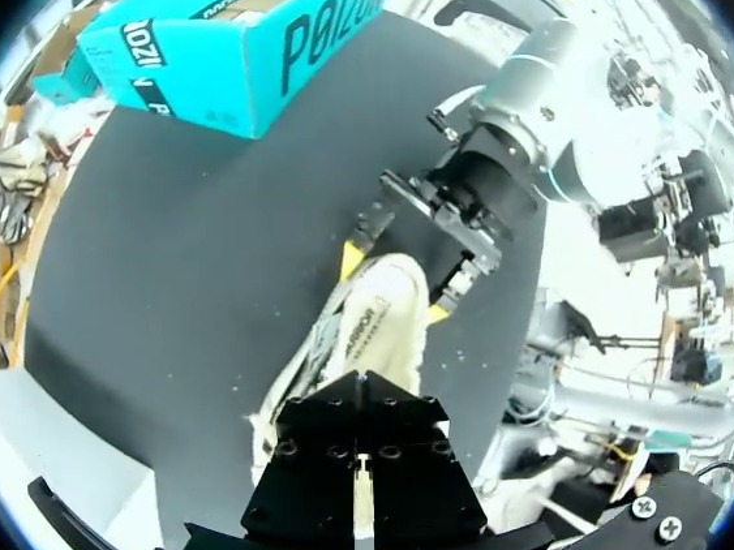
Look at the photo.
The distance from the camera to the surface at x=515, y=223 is 17.8 centimeters.
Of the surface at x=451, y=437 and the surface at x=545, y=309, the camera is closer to the surface at x=451, y=437.
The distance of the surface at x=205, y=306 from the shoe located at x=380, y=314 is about 16.7 centimeters.
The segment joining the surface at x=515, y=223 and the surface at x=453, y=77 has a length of 35.7 centimeters.
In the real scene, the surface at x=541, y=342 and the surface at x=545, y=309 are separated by 12.8 centimeters, point to point.
